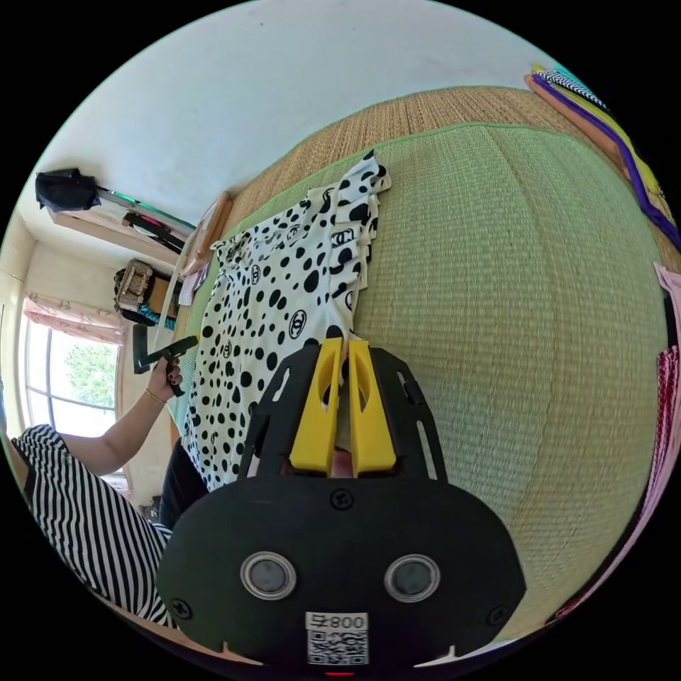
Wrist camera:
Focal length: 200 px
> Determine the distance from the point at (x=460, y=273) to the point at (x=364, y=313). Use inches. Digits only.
3.7
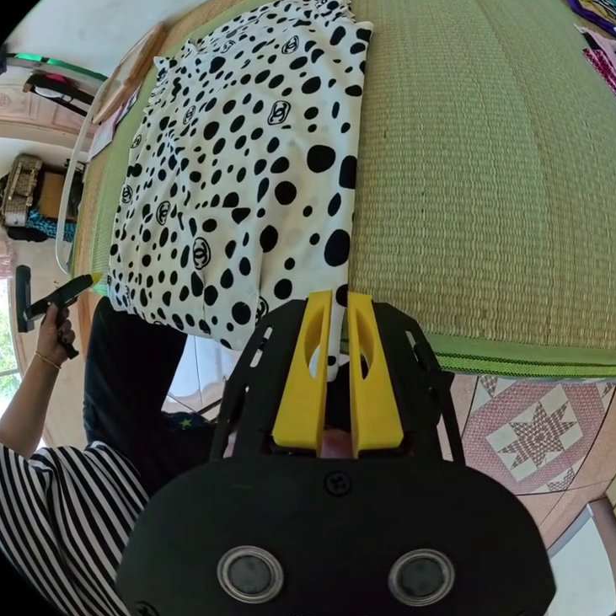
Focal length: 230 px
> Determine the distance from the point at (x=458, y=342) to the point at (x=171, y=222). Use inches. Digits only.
13.9
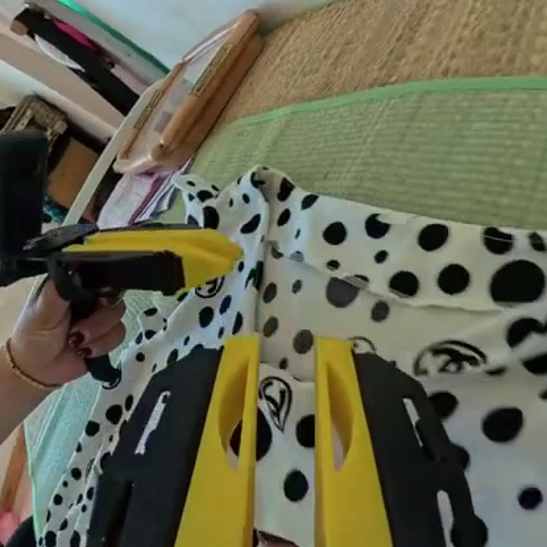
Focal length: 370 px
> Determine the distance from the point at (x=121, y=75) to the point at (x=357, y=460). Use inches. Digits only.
44.8
